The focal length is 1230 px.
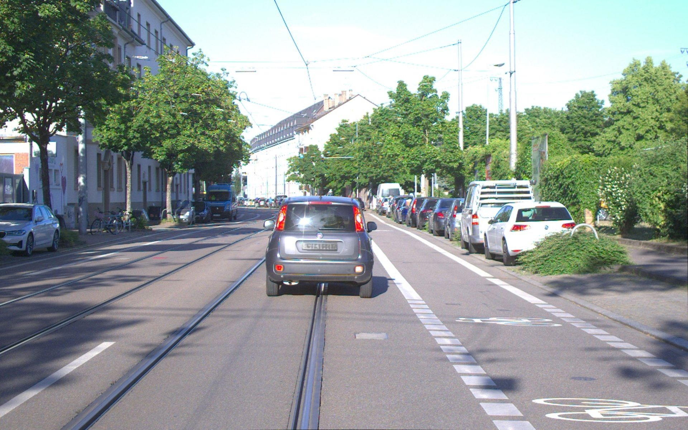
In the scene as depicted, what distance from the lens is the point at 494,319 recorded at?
1577 cm

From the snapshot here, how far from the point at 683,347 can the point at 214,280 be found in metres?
10.4

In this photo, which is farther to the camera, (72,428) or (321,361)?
(321,361)

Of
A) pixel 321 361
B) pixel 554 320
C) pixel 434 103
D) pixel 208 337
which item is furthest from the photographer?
pixel 434 103

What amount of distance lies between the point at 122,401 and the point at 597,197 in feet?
97.9

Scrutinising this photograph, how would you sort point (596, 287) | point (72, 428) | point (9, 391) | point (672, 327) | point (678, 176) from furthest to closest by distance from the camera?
point (678, 176)
point (596, 287)
point (672, 327)
point (9, 391)
point (72, 428)

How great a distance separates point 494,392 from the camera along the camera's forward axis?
31.9 feet

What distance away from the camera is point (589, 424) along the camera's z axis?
8429mm

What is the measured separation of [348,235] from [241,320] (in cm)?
304

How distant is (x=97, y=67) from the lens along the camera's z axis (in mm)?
38836

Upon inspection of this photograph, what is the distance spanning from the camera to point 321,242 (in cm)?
1747

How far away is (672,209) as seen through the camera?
30.1 metres

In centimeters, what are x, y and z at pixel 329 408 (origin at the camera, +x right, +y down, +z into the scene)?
(-9, 142, 885)

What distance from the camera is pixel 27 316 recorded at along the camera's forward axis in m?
15.7

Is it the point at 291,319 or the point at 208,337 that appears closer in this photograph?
the point at 208,337

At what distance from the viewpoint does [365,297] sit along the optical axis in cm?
1833

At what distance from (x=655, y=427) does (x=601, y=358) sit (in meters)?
3.66

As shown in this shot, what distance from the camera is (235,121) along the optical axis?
70382 millimetres

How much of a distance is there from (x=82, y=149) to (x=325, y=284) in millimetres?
41077

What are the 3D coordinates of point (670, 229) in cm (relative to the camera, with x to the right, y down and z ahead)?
(823, 48, 3076)

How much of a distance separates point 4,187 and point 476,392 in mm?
37262

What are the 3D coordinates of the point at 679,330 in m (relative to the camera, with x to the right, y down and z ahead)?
(4.01, 1.42, 14.60)

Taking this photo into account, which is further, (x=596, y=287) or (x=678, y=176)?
(x=678, y=176)
